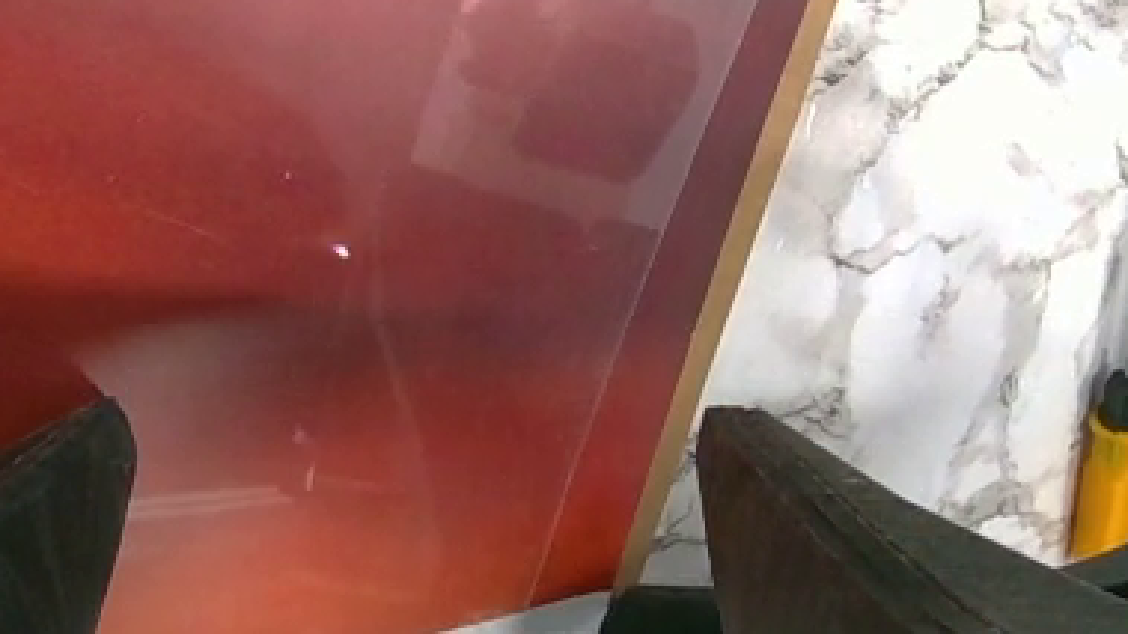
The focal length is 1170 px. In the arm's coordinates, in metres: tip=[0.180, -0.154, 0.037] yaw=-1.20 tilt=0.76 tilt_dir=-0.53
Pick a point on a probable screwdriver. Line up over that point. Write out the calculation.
Probable screwdriver: at (1123, 427)
Going straight down, the gripper lands at: (304, 354)
Offset right in the picture: about 0.283 m
Offset up in the picture: about -0.112 m
Picture right, in the arm's axes = (cos(yaw), sin(yaw)) = (cos(-1.20), sin(-1.20)) = (0.362, -0.932)
Picture up, in the arm's axes = (-sin(yaw), cos(yaw)) = (0.932, 0.362)
Move = offset right * picture right + offset up * picture up = 0.283 * (0.362, -0.932) + (-0.112) * (0.932, 0.362) = (-0.002, -0.304) m
New position = tip + move = (0.180, -0.154) + (-0.002, -0.304) = (0.178, -0.458) m
Length of the move = sqrt((-0.002)^2 + (-0.304)^2) = 0.304 m
Already lined up (within 0.02 m)? 0.304 >= 0.02, so no
